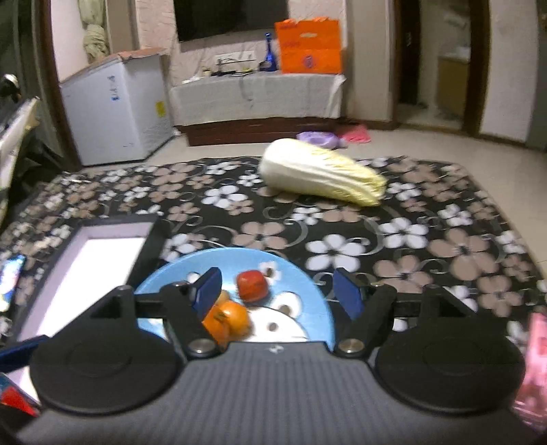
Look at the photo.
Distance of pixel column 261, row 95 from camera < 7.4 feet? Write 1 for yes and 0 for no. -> 1
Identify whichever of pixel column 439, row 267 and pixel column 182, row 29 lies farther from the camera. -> Pixel column 182, row 29 is further.
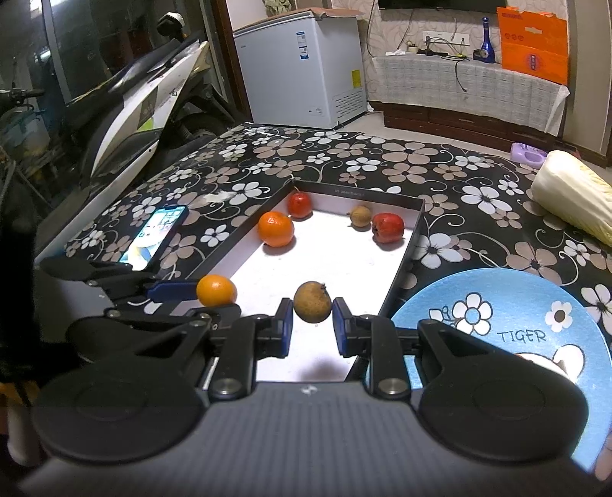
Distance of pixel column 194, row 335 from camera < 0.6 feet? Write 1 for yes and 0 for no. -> 1
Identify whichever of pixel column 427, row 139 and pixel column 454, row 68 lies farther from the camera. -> Pixel column 427, row 139 is further.
